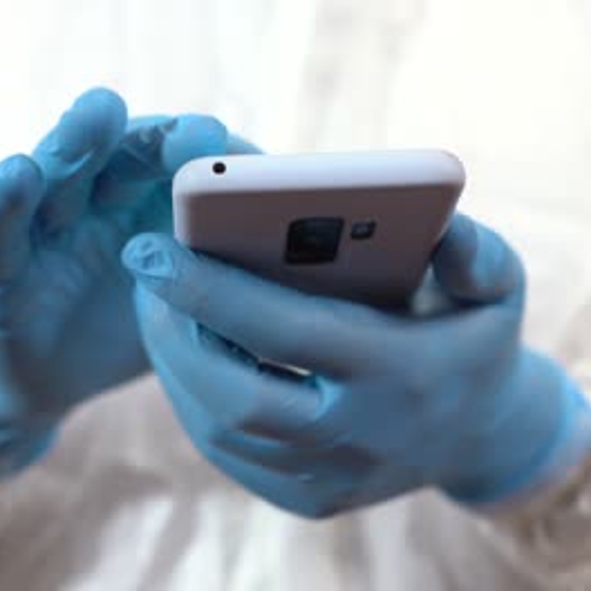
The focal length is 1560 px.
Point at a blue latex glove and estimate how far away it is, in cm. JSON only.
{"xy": [361, 379], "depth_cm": 44.0}
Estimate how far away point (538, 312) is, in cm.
53.6
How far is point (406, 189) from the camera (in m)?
0.391
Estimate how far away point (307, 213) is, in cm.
39.4
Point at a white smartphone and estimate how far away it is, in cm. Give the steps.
Location: (323, 218)
Endpoints: (175, 211), (446, 222)
Size in the image = √((446 - 175)² + (222 - 211)²) = 271 px
True size ≈ 6.9 cm
Depth = focal length × true size / size in the image = 1560 × 6.9 / 271 = 39.7 cm
